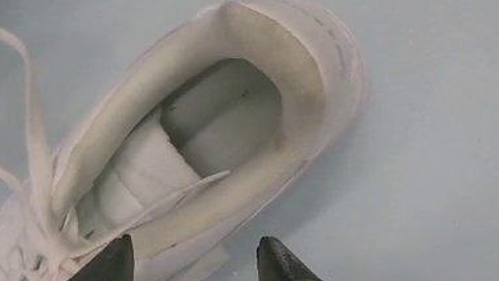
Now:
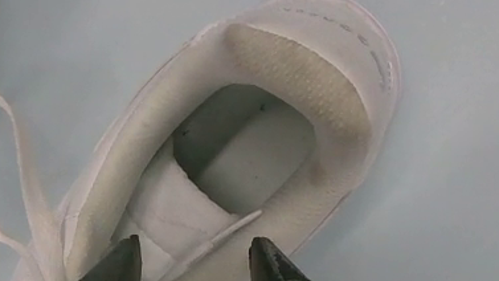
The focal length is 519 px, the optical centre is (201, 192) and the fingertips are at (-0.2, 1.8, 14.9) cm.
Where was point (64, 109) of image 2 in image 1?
[65, 74]
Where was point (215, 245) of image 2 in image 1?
[184, 197]
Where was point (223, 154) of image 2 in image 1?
[203, 131]
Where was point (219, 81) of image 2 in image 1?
[211, 52]
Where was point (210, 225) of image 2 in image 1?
[182, 183]
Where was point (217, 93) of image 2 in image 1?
[207, 71]
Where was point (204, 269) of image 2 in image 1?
[172, 215]
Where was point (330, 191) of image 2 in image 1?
[290, 157]
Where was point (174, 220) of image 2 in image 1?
[151, 176]
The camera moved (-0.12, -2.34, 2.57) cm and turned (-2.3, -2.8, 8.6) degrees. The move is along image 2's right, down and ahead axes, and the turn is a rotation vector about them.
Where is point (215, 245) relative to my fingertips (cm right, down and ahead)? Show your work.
Match in image 1: (184, 197)
Lens distortion: small
With the camera's turn undone = (184, 197) rotated by (2.3, 2.8, -8.6) degrees = (209, 177)
Parallax in y = 177 - 245 = -68 px
Pixels from centre = 177 - 192 = -15 px
Depth = (focal length * move down - pixels from centre * move ahead) / parallax = (519 * (-2.34) - (-15) * 2.57) / (-68) = (-1214.46 - (-38.55)) / (-68) = -1175.91 / (-68) = 17.3 cm
Right of the camera = (x - centre x) * depth / focal length = (215 - 201) * 17.3 / 519 = 0.5 cm
Down from the camera = (y - centre y) * depth / focal length = (245 - 192) * 17.3 / 519 = 1.8 cm
Offset = (right, down, depth) - fingertips = (0.5, 1.8, 17.3) - (-0.2, 1.8, 14.9) = (0.7, 0.0, 2.4) cm
Is that point where the fingertips would close? maybe
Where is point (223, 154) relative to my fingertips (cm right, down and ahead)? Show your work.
Match in image 1: (203, 131)
Lens distortion: small
With the camera's turn undone = (203, 131) rotated by (2.3, 2.8, -8.6) degrees = (218, 108)
Parallax in y = 108 - 154 = -46 px
Pixels from centre = 108 - 192 = -84 px
Depth = (focal length * move down - pixels from centre * move ahead) / parallax = (519 * (-2.34) - (-84) * 2.57) / (-46) = (-1214.46 - (-215.88)) / (-46) = -998.58 / (-46) = 21.7 cm
Right of the camera = (x - centre x) * depth / focal length = (223 - 201) * 21.7 / 519 = 0.9 cm
Down from the camera = (y - centre y) * depth / focal length = (154 - 192) * 21.7 / 519 = -1.6 cm
Offset = (right, down, depth) - fingertips = (0.9, -1.6, 21.7) - (-0.2, 1.8, 14.9) = (1.1, -3.4, 6.8) cm
Is that point where the fingertips would close? no
